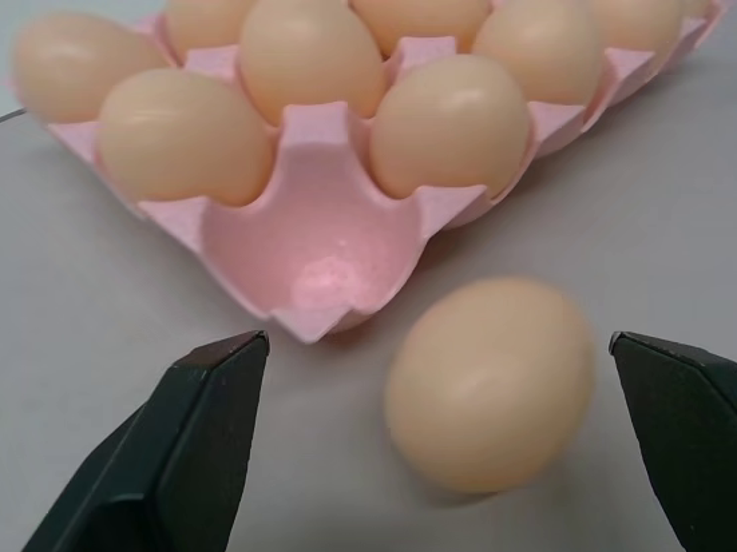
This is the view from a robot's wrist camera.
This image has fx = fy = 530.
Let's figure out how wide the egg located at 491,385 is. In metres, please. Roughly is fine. 0.05 m or so.
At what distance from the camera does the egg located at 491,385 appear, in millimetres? Looks like 91 mm.
